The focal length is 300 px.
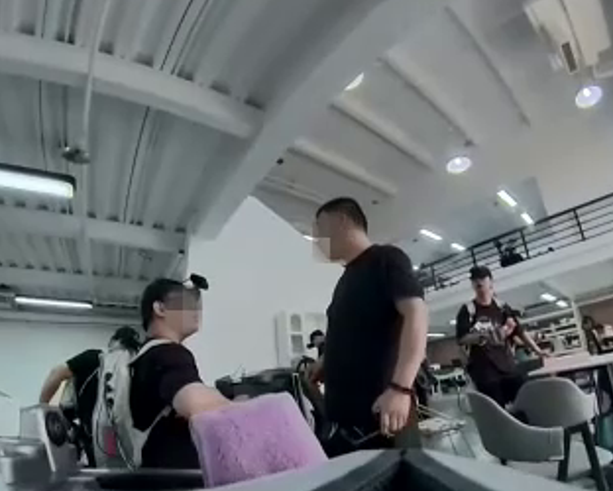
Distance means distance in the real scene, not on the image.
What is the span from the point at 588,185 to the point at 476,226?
2.608 meters

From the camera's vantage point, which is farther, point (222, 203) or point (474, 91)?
point (474, 91)

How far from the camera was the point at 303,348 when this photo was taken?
3.944 m

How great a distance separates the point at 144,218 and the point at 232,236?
1.146m

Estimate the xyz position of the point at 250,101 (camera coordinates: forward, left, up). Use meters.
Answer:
(2.015, 0.400, 0.952)

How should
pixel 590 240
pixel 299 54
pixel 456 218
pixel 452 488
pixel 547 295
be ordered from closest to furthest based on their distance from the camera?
1. pixel 452 488
2. pixel 299 54
3. pixel 590 240
4. pixel 547 295
5. pixel 456 218

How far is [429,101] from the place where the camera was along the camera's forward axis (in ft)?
16.581

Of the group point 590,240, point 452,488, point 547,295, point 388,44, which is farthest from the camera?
point 547,295

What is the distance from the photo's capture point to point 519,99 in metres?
4.502

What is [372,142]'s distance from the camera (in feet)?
20.085

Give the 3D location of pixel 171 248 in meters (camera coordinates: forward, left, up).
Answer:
(3.410, 1.495, -0.003)

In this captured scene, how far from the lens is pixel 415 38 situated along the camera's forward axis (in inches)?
157.94

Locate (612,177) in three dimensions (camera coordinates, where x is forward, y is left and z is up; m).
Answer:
(3.759, -5.570, 1.650)

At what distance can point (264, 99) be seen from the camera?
1990mm

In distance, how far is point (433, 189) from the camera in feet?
21.336

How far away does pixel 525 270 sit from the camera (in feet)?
16.323

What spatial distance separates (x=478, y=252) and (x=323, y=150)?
163.33 inches

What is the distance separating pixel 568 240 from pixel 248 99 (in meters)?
5.992

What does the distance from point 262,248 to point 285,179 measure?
9.953 feet

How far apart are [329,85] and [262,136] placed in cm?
54.8

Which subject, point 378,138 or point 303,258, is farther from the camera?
point 378,138

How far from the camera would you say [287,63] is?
1.741 metres
